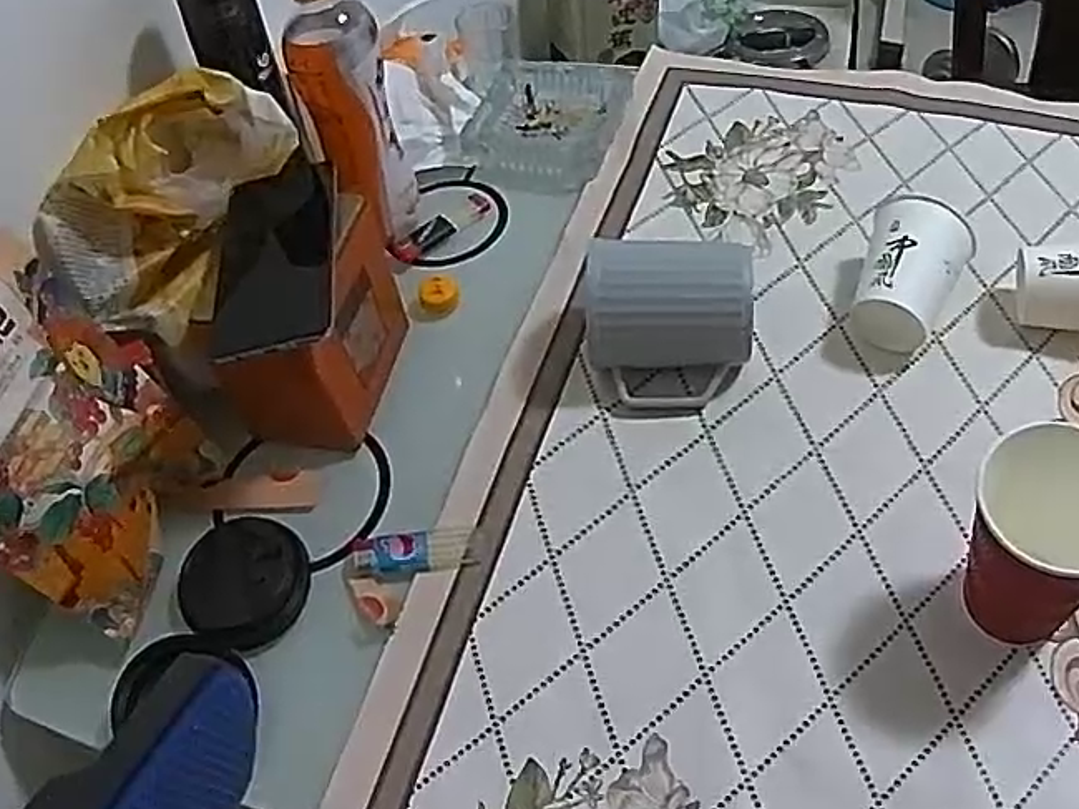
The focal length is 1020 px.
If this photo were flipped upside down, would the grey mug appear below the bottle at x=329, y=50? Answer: no
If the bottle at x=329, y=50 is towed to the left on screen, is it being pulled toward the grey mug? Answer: no
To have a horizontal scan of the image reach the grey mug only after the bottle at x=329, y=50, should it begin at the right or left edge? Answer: left
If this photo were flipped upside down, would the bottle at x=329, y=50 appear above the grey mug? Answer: no
